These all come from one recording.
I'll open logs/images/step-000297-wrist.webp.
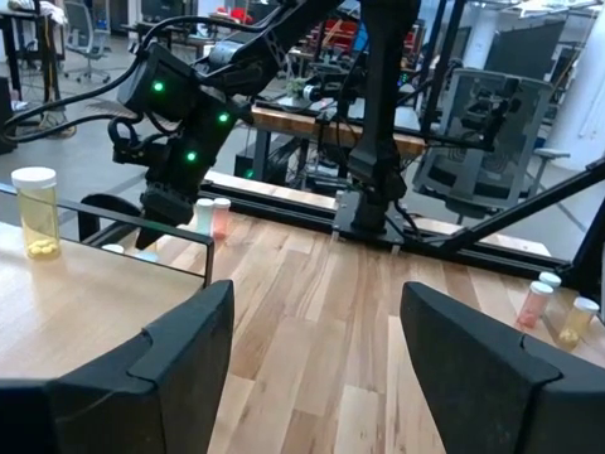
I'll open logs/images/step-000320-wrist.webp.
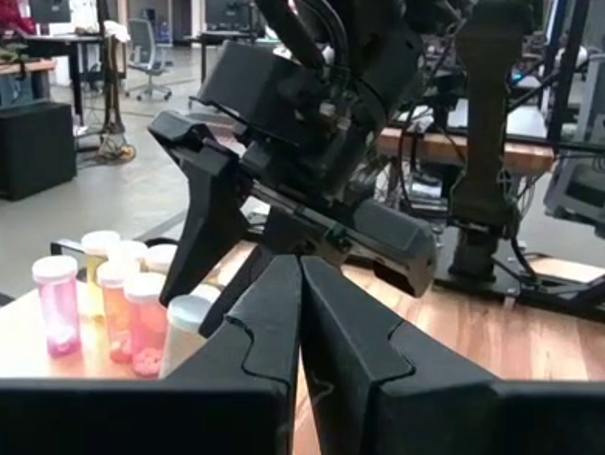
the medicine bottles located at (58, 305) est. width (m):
0.023
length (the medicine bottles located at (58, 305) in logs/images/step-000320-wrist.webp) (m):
0.068
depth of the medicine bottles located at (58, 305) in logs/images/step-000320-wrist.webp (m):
0.322
